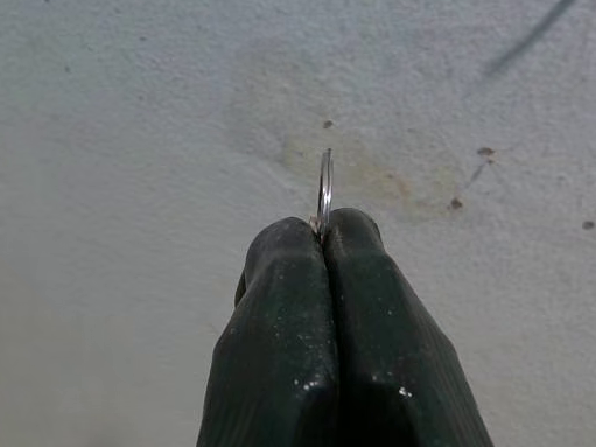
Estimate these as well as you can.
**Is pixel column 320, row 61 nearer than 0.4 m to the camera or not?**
yep

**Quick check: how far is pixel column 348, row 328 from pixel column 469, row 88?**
0.142 m

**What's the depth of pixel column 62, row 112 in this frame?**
0.239 m

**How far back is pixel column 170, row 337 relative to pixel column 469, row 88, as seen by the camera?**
0.116 m

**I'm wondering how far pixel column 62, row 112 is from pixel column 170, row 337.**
0.146 m

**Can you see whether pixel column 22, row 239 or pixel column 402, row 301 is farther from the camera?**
pixel column 22, row 239

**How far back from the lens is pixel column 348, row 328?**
0.065 m

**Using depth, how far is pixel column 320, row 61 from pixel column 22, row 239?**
0.224 m

